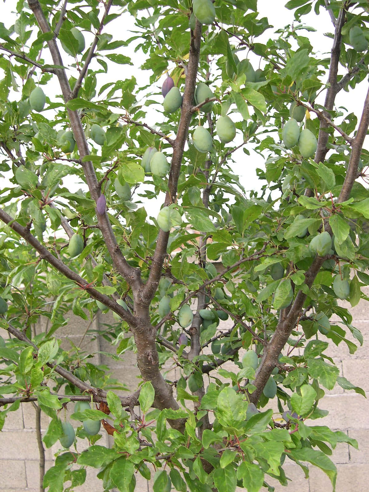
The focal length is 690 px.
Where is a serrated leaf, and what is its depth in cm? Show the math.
Location: (96, 456)
Edges: (77, 460), (116, 454)
Apparent span = sqrt((116 - 77)**2 + (460 - 454)**2) = 39 px
Actual span ~ 6.4 cm
Distance = focal length * actual span / apparent span = 690 * 6.4 / 39 = 113.2 cm
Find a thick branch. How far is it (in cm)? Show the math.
Location: (174, 163)
Edges: (147, 302), (200, 25)
Apparent span = sqrt((200 - 147)**2 + (302 - 25)**2) = 282 px
Actual span ~ 49.7 cm
Distance = focal length * actual span / apparent span = 690 * 49.7 / 282 = 121.6 cm
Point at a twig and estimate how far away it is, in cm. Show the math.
Location: (70, 378)
Edges: (8, 330), (134, 406)
Apparent span = sqrt((134 - 8)**2 + (406 - 330)**2) = 147 px
Actual span ~ 29.6 cm
Distance = focal length * actual span / apparent span = 690 * 29.6 / 147 = 138.9 cm
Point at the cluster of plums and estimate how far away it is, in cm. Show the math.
Location: (200, 98)
Edges: (164, 81), (227, 142)
Apparent span = sqrt((227 - 164)**2 + (142 - 81)**2) = 88 px
Actual span ~ 15.5 cm
Distance = focal length * actual span / apparent span = 690 * 15.5 / 88 = 121.5 cm
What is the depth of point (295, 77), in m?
1.190
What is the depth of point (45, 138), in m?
1.297
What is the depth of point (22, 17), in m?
1.371
